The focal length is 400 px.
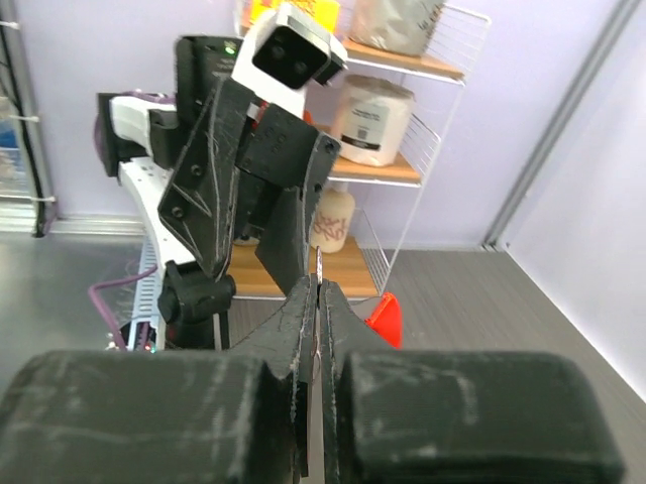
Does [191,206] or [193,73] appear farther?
[193,73]

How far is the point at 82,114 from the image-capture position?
0.633m

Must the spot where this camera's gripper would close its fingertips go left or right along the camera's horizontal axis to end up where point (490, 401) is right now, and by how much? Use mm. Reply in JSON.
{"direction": "right", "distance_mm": 16}

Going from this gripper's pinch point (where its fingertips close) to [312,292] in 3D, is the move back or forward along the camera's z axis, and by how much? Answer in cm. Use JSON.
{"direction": "back", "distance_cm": 2.1}

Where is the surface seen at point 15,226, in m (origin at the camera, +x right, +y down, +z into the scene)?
(-0.542, -0.027, 0.687)

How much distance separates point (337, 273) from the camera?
0.757 meters

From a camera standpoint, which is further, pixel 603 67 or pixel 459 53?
pixel 603 67

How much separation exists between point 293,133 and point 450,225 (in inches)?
31.04

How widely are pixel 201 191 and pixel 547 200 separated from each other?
2.921 ft

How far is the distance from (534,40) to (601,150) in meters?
0.262

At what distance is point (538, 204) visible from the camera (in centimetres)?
93.3

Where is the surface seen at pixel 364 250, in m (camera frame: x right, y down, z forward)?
(0.084, 0.019, 0.829)

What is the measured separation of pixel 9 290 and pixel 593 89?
3.643ft

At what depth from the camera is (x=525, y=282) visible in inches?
35.47

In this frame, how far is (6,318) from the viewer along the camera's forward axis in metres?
0.542

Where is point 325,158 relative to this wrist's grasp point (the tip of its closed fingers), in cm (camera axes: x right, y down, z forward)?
(0.4, -7.7, 13.2)

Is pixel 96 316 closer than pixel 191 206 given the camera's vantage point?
No

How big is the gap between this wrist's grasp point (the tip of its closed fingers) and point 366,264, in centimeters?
65.9

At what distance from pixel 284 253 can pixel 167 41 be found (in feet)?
1.675

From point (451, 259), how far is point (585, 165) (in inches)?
13.31

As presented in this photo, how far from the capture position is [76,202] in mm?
718

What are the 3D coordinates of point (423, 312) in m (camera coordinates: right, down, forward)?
(0.187, 0.133, 0.745)

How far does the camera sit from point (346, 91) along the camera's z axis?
569mm

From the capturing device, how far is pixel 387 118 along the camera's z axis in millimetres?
564

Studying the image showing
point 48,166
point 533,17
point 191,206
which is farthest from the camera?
point 533,17

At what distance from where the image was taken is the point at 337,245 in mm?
801

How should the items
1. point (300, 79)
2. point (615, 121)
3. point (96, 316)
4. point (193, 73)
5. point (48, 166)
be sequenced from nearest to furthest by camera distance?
1. point (300, 79)
2. point (193, 73)
3. point (96, 316)
4. point (48, 166)
5. point (615, 121)
